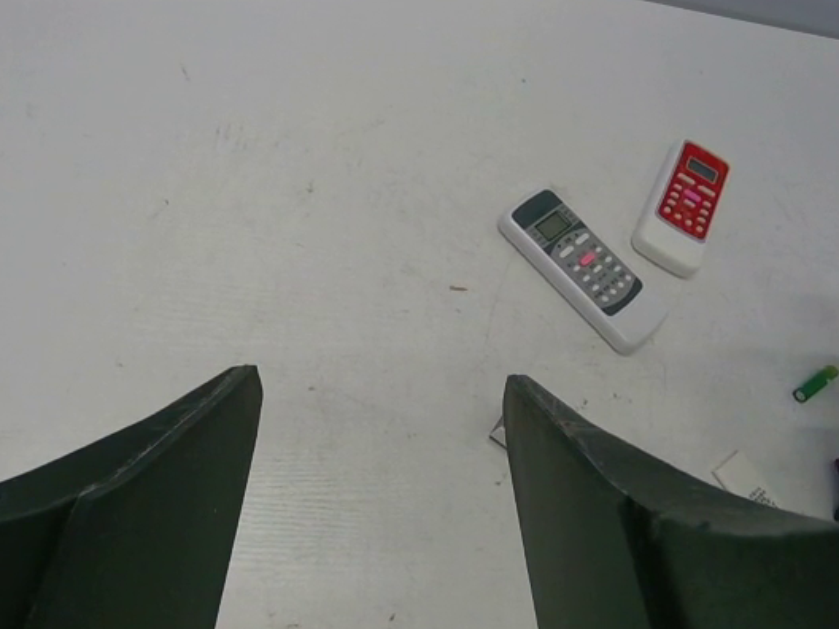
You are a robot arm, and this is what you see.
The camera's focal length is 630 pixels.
Does the green battery sit left of your fingertips?
A) Yes
B) No

B

Horizontally in the image, is the white remote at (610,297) on the left or the right of the green battery?
A) left
B) right

A

